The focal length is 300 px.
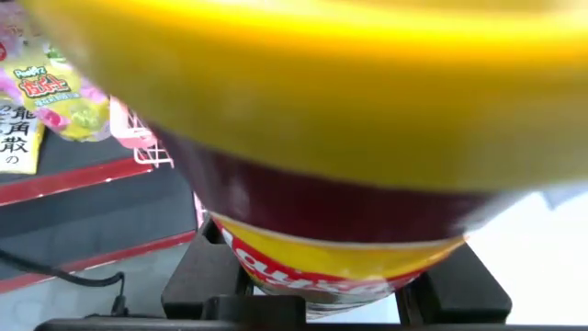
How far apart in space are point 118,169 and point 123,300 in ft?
1.774

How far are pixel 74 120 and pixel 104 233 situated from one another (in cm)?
48.8

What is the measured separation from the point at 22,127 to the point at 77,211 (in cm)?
43.3

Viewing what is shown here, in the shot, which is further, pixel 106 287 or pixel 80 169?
pixel 106 287

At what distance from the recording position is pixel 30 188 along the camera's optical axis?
23.16 inches

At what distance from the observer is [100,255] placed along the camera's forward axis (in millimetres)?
896

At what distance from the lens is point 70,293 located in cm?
91.4

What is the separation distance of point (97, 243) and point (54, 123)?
0.486 meters

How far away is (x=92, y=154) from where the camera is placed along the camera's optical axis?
60.0 centimetres

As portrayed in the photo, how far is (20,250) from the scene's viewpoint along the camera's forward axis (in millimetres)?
882

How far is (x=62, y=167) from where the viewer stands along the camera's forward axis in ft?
1.921

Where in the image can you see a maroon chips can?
(322, 207)

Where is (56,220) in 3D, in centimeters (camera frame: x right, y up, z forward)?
(-72.4, -16.3, 92.5)

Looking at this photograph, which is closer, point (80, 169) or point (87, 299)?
point (80, 169)

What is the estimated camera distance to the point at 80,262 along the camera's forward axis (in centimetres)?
88.6

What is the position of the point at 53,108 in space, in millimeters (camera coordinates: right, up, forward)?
(-429, 107, 541)

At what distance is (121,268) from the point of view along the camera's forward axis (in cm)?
97.2
